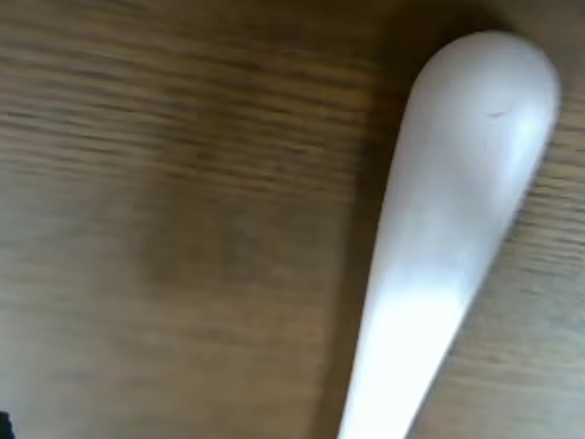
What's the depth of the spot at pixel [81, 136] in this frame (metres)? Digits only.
0.104
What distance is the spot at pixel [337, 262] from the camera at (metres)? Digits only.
0.112
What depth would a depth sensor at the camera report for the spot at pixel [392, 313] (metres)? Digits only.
0.111
